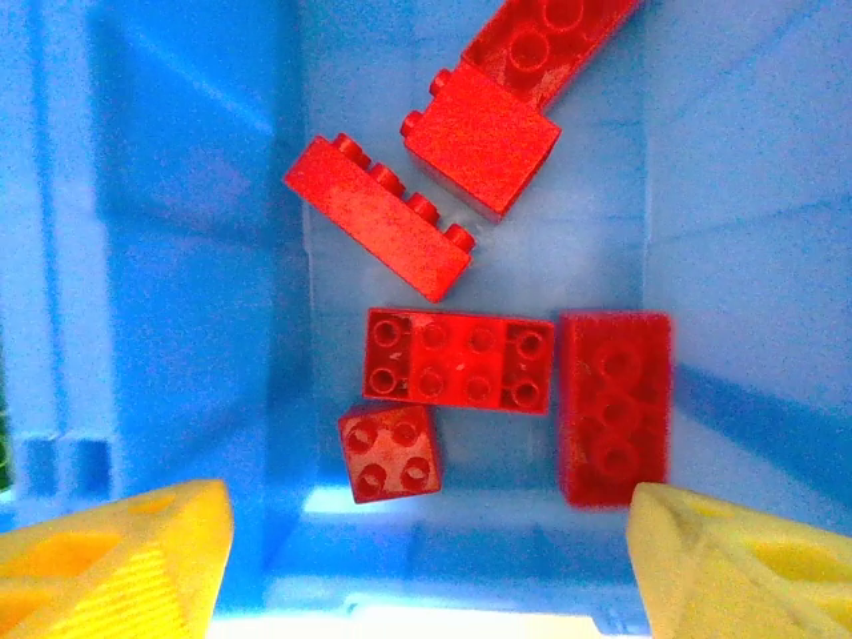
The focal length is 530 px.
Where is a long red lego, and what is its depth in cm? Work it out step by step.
Pixel: (427, 358)
Endpoints: (366, 351), (552, 369)
Apparent span = sqrt((552 - 366)**2 + (369 - 351)**2) = 187 px
Real span ~ 6.1 cm
Distance = focal length * real span / apparent span = 530 * 6.1 / 187 = 17.3 cm
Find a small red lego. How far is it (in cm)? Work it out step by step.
Pixel: (389, 442)
Endpoints: (344, 457), (436, 443)
Apparent span = sqrt((436 - 344)**2 + (457 - 443)**2) = 93 px
Real span ~ 3.2 cm
Distance = focal length * real span / apparent span = 530 * 3.2 / 93 = 18.2 cm
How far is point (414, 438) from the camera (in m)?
0.176
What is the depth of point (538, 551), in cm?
16.2
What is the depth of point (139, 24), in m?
0.102
